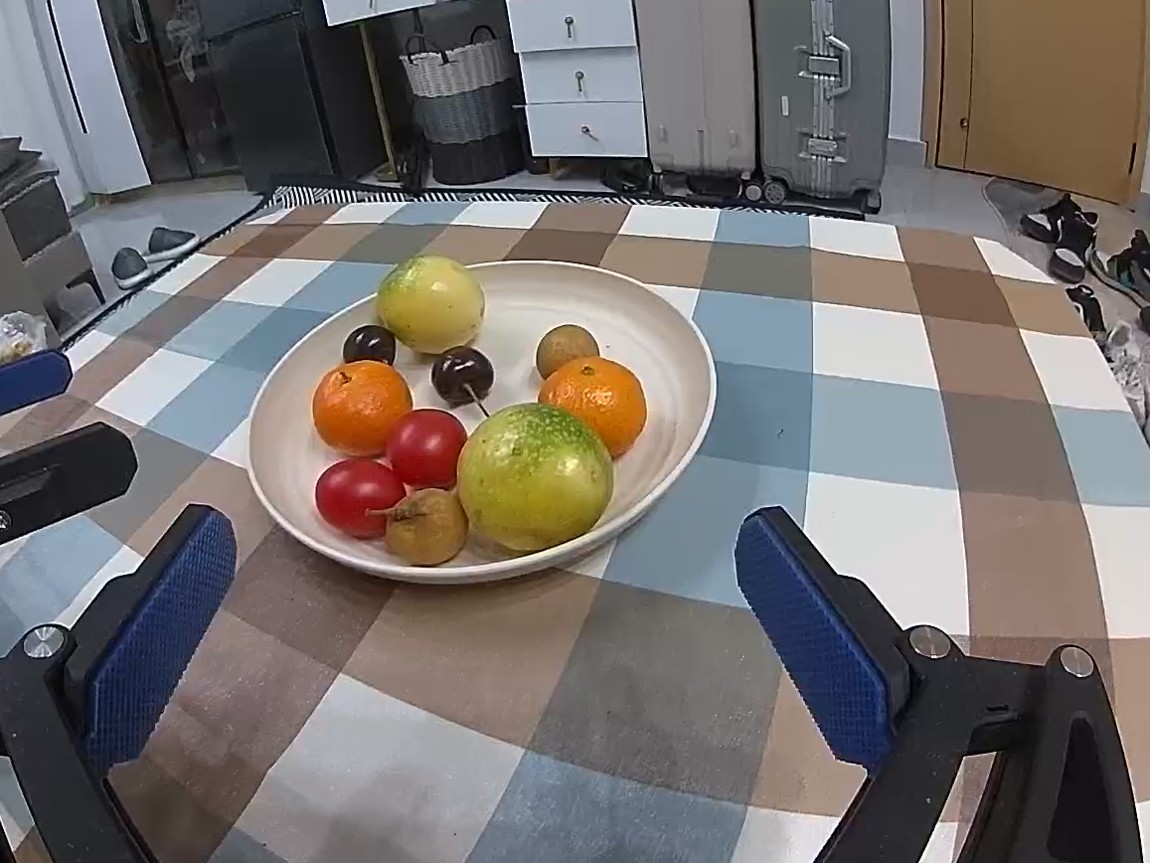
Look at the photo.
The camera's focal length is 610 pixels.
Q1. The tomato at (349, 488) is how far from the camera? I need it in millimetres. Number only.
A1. 222

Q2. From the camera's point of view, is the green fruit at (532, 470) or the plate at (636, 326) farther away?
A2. plate

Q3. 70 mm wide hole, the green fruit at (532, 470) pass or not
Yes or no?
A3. Yes.

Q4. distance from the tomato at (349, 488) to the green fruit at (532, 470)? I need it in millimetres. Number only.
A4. 75

